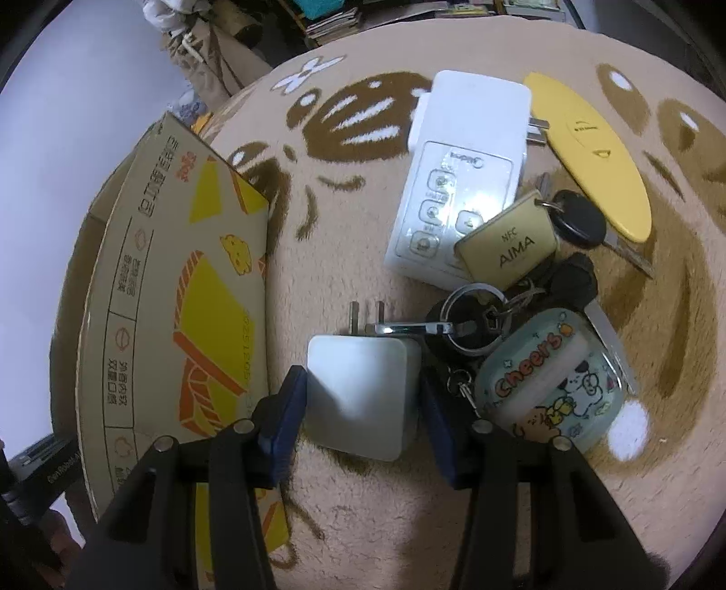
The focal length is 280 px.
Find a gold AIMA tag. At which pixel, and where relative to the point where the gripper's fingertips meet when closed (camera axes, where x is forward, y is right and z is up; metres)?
[508,243], offset (-0.031, 0.057, 0.059)

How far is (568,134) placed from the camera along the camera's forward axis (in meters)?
0.105

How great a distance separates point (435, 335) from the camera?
113 millimetres

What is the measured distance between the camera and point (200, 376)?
0.106 meters

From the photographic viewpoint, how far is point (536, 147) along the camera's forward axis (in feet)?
0.393

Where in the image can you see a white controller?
(458, 191)

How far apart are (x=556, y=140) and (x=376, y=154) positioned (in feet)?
0.374

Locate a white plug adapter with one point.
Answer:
[358, 395]

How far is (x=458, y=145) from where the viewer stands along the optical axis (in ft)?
0.332

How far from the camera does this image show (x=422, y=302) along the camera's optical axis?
0.126 metres

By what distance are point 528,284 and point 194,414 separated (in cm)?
15.3

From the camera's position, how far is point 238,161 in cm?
22.9

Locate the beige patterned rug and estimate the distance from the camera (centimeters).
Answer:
[344,254], 15.2 centimeters

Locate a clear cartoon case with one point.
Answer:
(553, 381)

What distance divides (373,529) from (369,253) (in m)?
0.143

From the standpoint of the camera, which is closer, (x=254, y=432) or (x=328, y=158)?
(x=254, y=432)

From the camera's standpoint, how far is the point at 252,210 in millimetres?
174

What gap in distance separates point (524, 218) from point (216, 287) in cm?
14.6

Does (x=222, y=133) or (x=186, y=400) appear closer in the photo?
(x=186, y=400)

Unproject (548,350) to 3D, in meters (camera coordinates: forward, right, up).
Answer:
(0.080, 0.064, -0.017)

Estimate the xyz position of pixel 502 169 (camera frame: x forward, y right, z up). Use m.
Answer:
(0.096, 0.058, 0.054)

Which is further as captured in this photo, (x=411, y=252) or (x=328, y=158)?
(x=328, y=158)
